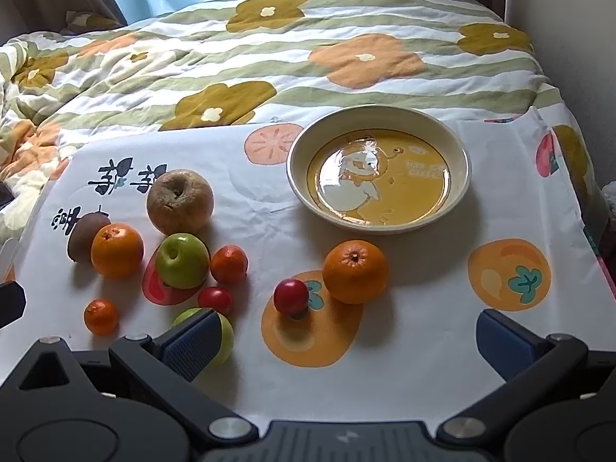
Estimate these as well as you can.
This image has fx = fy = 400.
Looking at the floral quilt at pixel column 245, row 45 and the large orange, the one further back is the floral quilt.
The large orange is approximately 58 mm in width.
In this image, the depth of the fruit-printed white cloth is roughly 316 mm.
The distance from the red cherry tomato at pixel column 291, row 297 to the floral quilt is 953 mm.
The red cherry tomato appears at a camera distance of 340 mm.
